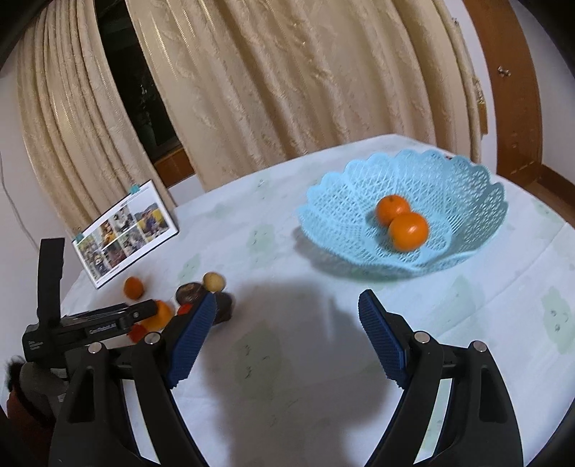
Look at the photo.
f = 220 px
### Is the spot at (417, 192) in excess of 100 mm from the lens? Yes or no?
yes

### If I'm looking through this camera, how far away is the spot at (414, 189) in millimetres?
250

### How far does the blue basket at (334, 201) lie from the point of view of this shot in millimetres?
263

### Relative to the spot at (319, 197), how far back does the spot at (234, 121) sit in millimetres?
332

